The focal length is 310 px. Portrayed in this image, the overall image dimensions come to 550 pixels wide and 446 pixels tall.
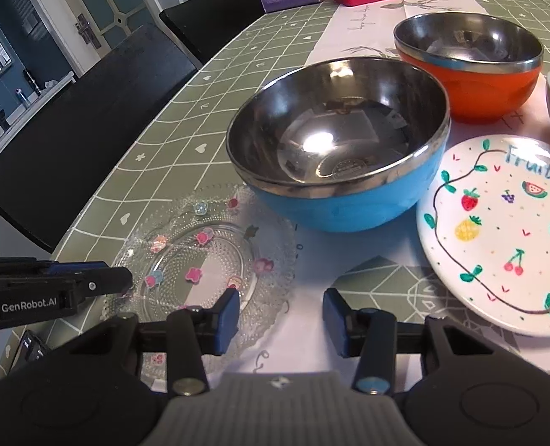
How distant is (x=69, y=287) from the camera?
0.150 metres

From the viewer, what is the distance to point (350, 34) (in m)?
0.414

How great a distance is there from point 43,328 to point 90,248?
101mm

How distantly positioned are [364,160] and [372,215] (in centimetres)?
4.9

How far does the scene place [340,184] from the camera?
0.130 m

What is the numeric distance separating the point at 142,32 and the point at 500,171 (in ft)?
1.919

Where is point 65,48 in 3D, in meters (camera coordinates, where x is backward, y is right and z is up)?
(-1.315, -1.222, 1.008)

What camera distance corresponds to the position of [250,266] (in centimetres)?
20.6

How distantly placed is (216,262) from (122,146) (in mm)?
307

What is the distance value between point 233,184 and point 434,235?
0.170 m

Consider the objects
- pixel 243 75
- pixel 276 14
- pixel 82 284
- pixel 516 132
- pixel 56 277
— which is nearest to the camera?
pixel 56 277

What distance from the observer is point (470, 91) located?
17.4cm

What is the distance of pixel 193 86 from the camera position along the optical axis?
465 millimetres

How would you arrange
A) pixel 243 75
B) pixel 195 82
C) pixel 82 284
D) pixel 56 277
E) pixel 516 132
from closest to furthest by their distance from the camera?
1. pixel 56 277
2. pixel 82 284
3. pixel 516 132
4. pixel 243 75
5. pixel 195 82

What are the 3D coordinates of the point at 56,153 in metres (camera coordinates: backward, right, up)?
(-0.344, -0.296, 0.093)

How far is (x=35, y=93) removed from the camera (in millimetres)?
1607

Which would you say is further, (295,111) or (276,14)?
(276,14)

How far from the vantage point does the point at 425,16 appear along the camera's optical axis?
22.0 cm

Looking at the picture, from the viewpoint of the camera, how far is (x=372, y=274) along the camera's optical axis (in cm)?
17.3

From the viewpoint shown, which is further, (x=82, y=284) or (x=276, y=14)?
(x=276, y=14)

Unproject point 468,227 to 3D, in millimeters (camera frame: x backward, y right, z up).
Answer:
(-161, 114, -3)

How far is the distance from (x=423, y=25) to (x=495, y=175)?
157 mm

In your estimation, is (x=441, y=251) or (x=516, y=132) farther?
(x=516, y=132)
